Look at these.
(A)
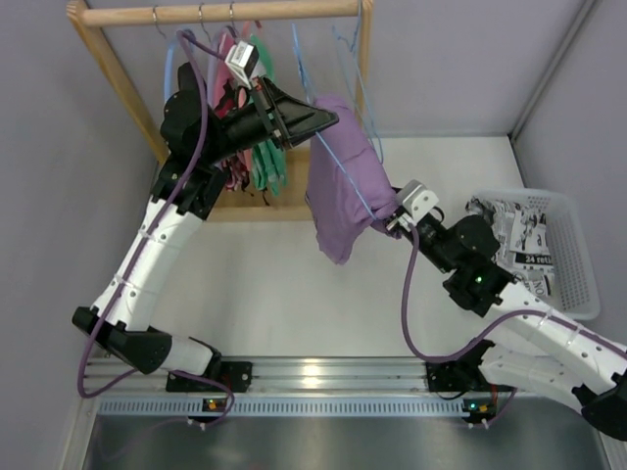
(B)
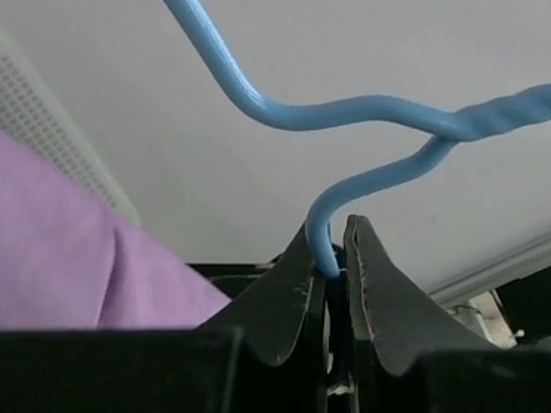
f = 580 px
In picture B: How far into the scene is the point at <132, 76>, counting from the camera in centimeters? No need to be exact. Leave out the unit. 79
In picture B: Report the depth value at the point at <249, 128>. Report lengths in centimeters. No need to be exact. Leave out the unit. 81
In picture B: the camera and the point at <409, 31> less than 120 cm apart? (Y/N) Y.
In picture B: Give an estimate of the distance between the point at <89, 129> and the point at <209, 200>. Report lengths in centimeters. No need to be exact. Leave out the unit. 20
